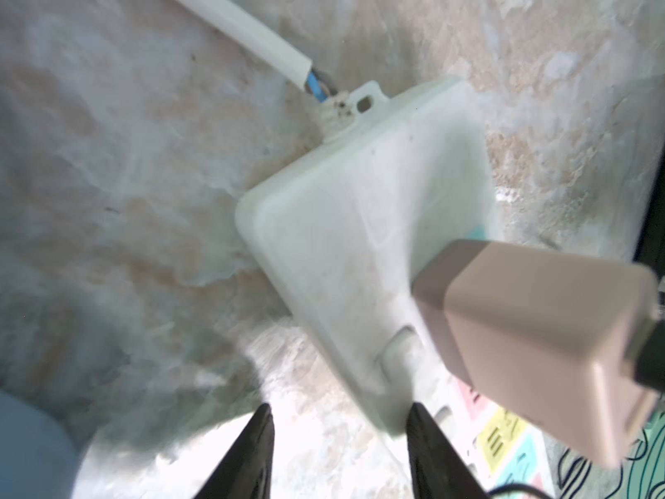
how far away is point [622, 210] from the camera in this shot
(Unit: centimeters) Answer: 24 centimeters
Determine the distance from point [163, 281] to point [84, 464]. (Unit: centimeters) Answer: 5 centimeters
At what distance from the camera does point [84, 464] appear, in centimeters? Answer: 8 centimeters
Which has more distance from the camera: point [608, 81] or point [110, 406]? Answer: point [608, 81]
